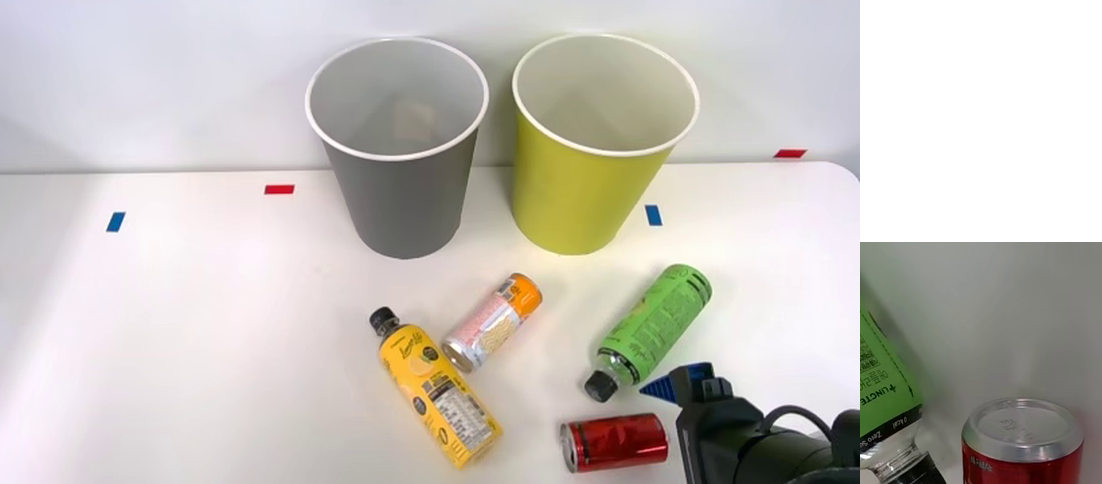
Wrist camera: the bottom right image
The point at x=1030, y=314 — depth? About 17.7 centimetres.
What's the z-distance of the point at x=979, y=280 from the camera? About 18.6 centimetres.
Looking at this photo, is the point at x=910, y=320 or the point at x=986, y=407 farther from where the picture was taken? The point at x=910, y=320.
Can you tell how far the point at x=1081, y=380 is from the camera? About 17.3 centimetres.
